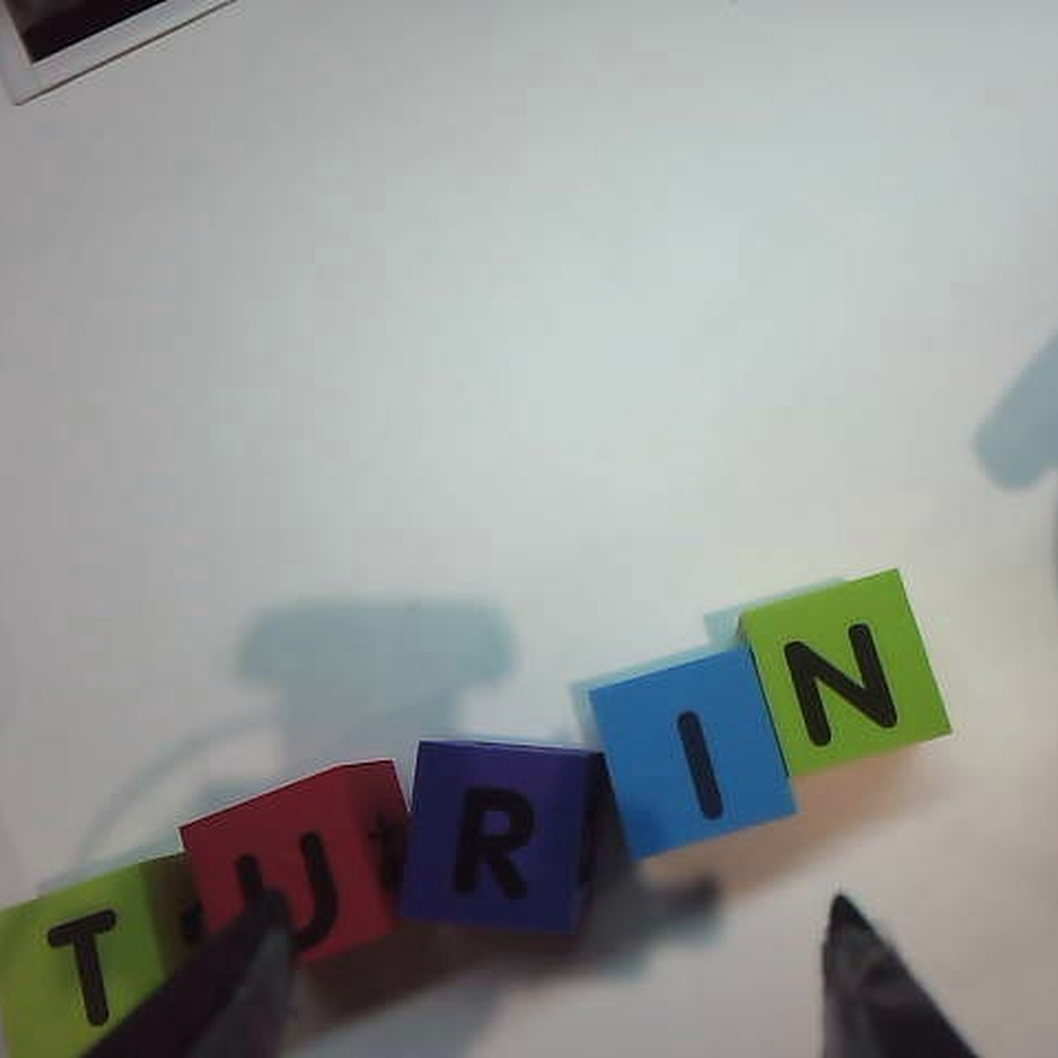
Query: Sweeping your eyes right to left across the picture, which one do you see second, the red block located at (320, 838) or the purple block located at (503, 814)?
Result: the red block
Query: To avoid crossing, the arm entering from the image's right edge should take which object, the purple block located at (503, 814) or the red block located at (320, 838)?
Result: the purple block
